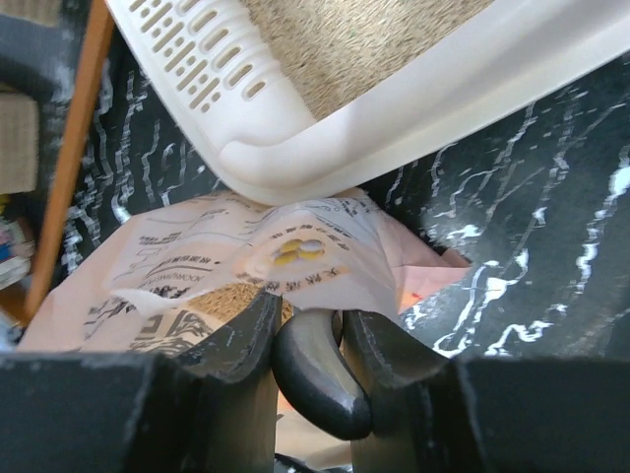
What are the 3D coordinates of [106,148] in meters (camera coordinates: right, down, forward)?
(-0.216, -0.094, 0.389)

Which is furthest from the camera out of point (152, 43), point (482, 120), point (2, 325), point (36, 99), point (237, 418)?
point (2, 325)

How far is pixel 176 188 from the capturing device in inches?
14.64

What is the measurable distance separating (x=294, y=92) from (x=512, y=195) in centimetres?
16.3

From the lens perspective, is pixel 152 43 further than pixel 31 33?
No

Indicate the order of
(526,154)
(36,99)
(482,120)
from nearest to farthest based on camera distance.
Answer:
(482,120)
(526,154)
(36,99)

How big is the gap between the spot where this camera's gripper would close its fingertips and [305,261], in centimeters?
1.4

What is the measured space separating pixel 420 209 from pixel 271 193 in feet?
0.393

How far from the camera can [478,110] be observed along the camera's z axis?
7.14 inches

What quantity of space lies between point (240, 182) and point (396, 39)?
139 mm

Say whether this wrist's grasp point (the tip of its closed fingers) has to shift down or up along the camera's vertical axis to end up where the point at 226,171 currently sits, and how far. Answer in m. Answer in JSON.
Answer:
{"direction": "up", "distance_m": 0.061}

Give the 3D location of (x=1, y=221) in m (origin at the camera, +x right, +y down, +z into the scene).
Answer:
(-0.346, -0.021, 0.415)

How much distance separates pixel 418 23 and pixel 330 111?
8.1 centimetres

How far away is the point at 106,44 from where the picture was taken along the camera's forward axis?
330 mm

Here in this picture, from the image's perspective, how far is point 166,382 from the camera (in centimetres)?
3.9

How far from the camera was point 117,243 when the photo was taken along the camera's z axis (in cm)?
26.2

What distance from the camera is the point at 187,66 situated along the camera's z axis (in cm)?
22.5

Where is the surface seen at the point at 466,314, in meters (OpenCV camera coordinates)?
(0.116, 0.059, 0.304)

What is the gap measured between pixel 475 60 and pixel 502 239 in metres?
0.173

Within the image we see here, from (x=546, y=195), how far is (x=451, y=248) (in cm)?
7.3

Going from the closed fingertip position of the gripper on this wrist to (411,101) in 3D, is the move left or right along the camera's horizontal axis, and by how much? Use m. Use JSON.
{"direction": "right", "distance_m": 0.040}

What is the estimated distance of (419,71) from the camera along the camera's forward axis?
0.481ft

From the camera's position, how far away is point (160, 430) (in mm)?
39

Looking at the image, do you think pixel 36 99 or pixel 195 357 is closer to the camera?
pixel 195 357

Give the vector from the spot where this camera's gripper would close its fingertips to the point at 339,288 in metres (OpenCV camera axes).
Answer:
(0.009, -0.003, -0.014)

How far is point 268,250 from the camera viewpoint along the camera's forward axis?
0.165 meters

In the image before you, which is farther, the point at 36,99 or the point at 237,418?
the point at 36,99
